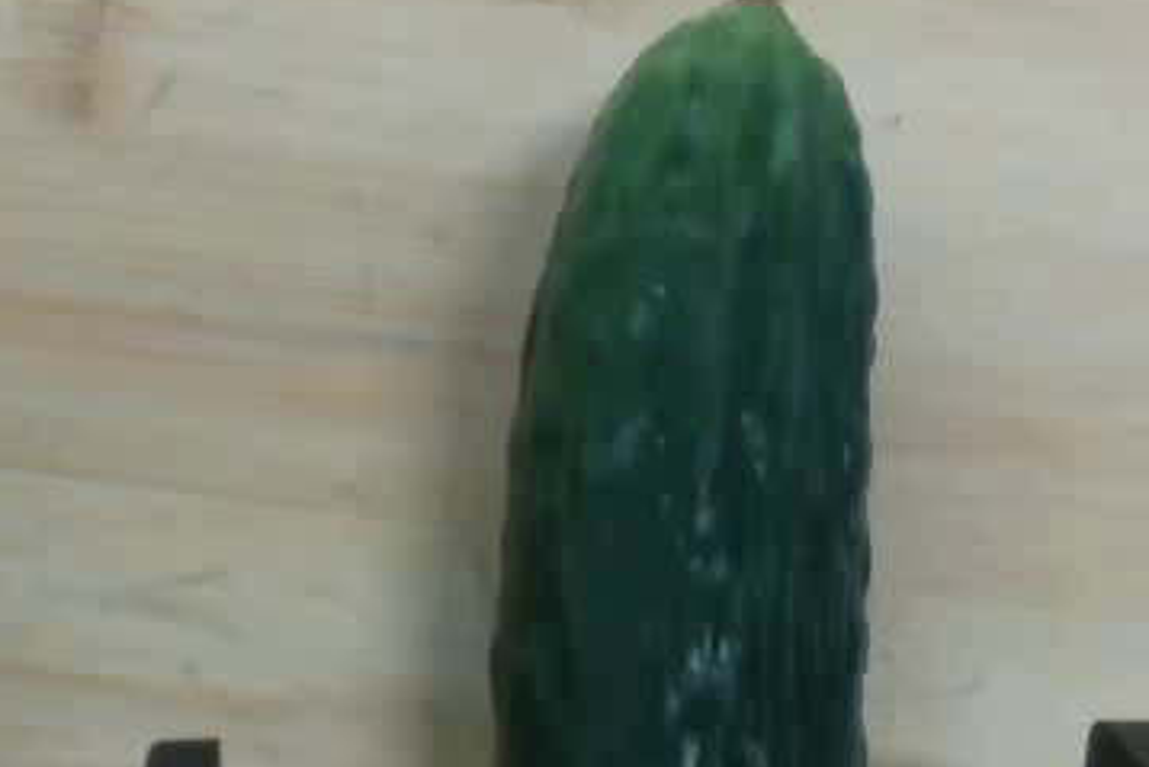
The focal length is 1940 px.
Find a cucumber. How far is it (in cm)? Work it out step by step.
Position in the image: (688, 572)
Edges: (503, 547), (869, 546)
Apparent size = √((869 − 503)² + (547 − 546)²) = 366 px
True size ≈ 3.8 cm
Distance from the camera = focal length × true size ÷ apparent size = 1940 × 3.8 ÷ 366 = 20.1 cm
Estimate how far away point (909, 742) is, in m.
0.225
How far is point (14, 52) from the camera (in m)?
0.256
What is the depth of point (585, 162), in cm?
21.7
